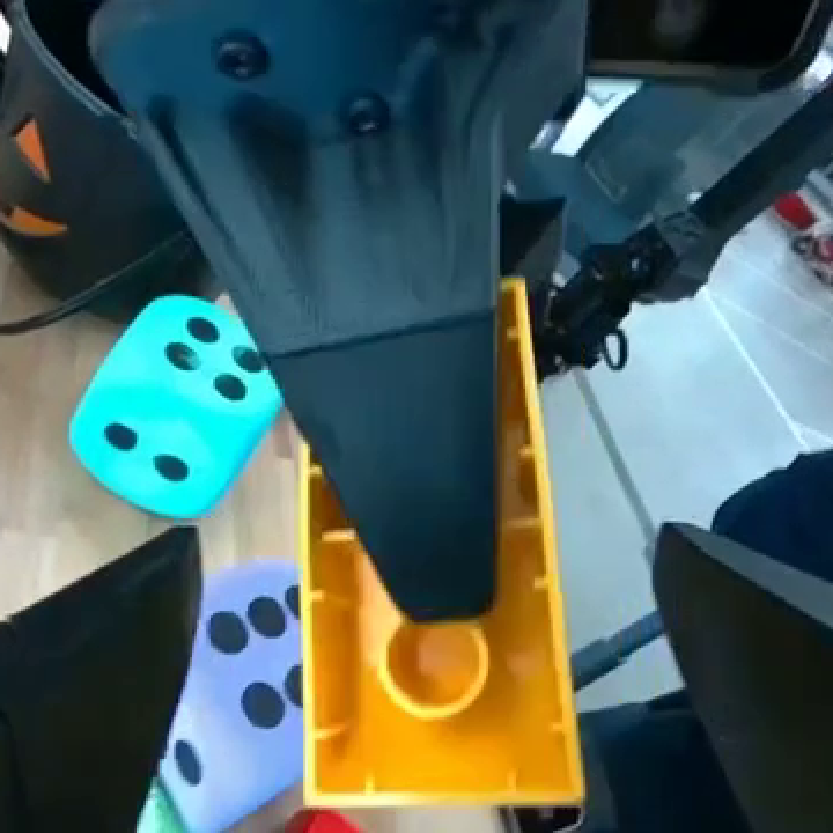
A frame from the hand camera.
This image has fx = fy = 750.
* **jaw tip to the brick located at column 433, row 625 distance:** 1.6 centimeters
